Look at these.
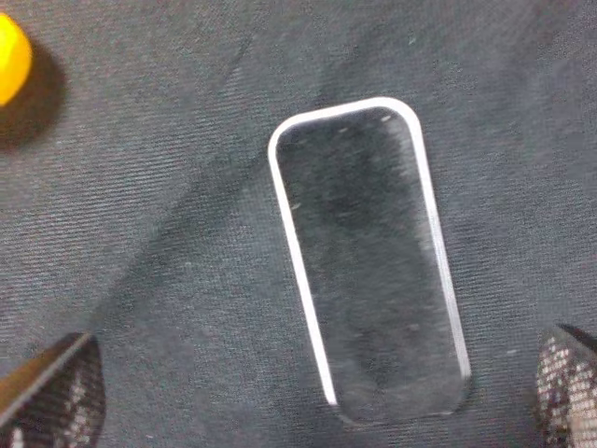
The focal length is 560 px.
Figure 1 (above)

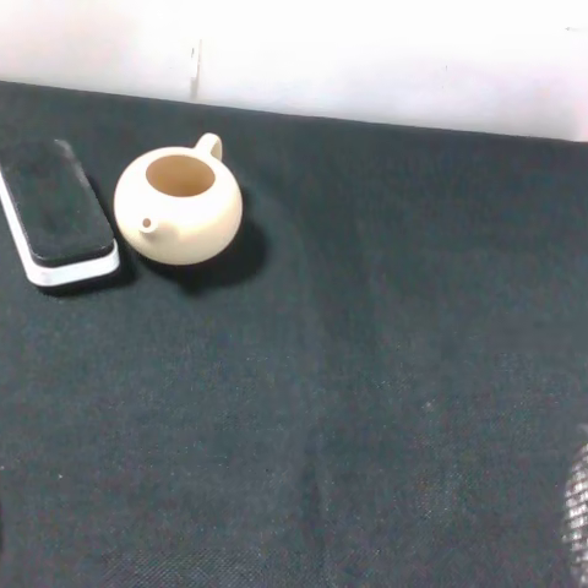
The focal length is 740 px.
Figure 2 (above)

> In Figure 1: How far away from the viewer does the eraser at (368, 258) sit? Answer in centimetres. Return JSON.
{"result_cm": 23.2}
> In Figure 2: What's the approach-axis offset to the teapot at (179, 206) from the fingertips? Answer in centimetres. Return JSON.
{"result_cm": 35.4}
